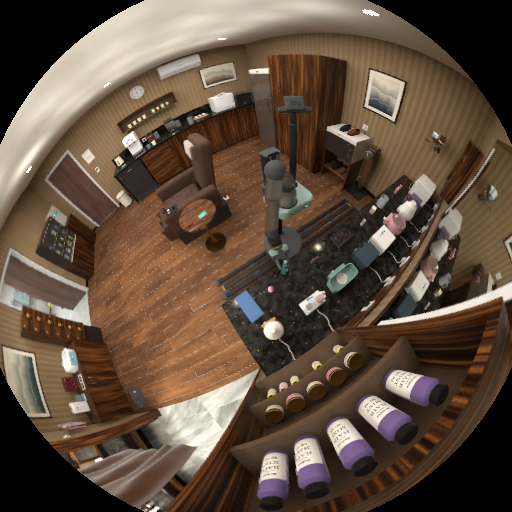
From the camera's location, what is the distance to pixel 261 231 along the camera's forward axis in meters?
2.17

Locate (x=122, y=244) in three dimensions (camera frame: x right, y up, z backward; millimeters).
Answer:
(-2561, 221, -2513)

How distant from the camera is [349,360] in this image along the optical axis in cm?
33.2

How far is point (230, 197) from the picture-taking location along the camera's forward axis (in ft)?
8.22

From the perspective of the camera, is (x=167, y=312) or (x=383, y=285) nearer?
(x=383, y=285)

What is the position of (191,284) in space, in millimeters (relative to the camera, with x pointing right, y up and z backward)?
(-815, -360, -1999)

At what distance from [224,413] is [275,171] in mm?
2286

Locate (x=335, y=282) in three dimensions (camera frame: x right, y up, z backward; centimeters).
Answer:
(52.5, -17.5, -101.7)

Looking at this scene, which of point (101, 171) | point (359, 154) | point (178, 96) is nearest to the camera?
point (359, 154)

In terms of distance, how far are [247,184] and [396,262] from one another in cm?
235.2

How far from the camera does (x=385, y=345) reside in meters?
0.27

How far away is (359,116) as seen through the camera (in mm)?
1409

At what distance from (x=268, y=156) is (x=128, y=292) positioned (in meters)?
2.67

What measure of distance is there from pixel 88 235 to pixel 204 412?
14.078 ft

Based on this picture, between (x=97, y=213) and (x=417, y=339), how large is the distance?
5077 mm

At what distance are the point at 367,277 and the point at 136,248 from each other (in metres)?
3.19

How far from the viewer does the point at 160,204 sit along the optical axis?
2.74 metres

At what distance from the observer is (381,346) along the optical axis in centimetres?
29.0

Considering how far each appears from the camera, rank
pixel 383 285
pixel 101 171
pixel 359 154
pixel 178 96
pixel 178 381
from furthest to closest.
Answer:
pixel 101 171, pixel 178 96, pixel 359 154, pixel 178 381, pixel 383 285

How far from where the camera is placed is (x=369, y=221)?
119.1 centimetres

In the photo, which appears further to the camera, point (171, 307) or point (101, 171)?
point (101, 171)

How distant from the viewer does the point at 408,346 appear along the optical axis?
18.3cm

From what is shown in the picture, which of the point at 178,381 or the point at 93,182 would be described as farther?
the point at 93,182
